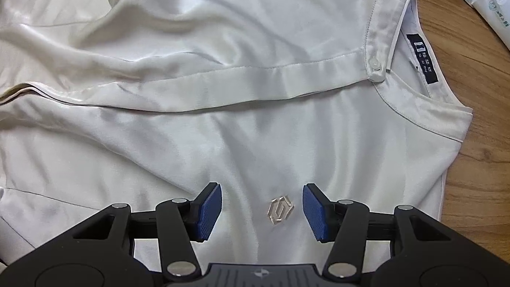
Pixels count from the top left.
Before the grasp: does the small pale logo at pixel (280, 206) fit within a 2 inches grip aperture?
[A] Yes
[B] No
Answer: A
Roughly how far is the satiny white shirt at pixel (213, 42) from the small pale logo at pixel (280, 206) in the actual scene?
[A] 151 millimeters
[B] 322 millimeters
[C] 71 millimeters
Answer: A
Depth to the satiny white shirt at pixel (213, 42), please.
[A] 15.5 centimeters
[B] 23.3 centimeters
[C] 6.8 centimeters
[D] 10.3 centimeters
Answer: B
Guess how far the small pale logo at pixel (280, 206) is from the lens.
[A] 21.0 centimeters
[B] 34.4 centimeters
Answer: A
